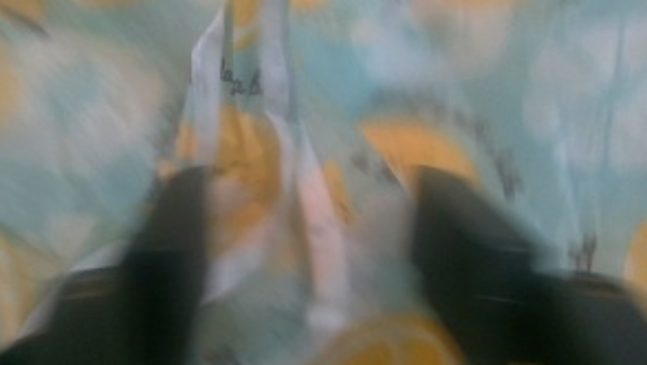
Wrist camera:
(1) distance from camera to the bag at (516, 80)? No need to be exact.
Solution: 13cm
(2) Distance of point (597, 236) from the lens? No need to be exact.
Solution: 10cm
(3) The pale strap at (276, 56) is how far from the camera? No need to be exact.
Solution: 11cm
(4) In this picture, how far from the camera is point (467, 280)? No need to be exact.
Solution: 8cm
(5) What's nearer the camera in this picture, point (23, 234) or point (643, 29)?
Solution: point (23, 234)
